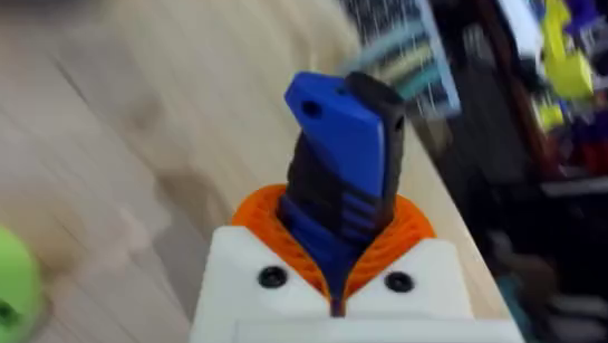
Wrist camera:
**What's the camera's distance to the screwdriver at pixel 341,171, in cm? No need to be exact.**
15 centimetres

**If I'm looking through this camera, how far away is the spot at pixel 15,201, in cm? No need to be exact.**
24 centimetres

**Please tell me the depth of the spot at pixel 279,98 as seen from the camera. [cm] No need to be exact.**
39 centimetres

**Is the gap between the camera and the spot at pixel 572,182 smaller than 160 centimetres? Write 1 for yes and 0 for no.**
0

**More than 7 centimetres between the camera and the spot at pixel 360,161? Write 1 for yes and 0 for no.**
1

